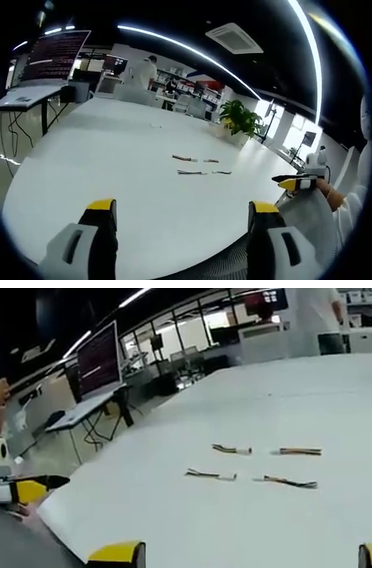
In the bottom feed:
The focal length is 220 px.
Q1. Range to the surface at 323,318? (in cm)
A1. 194.5 cm

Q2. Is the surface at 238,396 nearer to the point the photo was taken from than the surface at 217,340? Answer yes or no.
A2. yes

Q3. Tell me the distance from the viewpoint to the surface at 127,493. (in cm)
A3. 39.9 cm

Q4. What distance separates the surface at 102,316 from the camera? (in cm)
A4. 503.6 cm

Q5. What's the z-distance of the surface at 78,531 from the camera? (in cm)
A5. 34.7 cm

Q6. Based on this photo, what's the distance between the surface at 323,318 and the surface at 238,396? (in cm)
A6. 213.9 cm

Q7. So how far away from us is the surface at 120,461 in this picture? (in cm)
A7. 56.3 cm

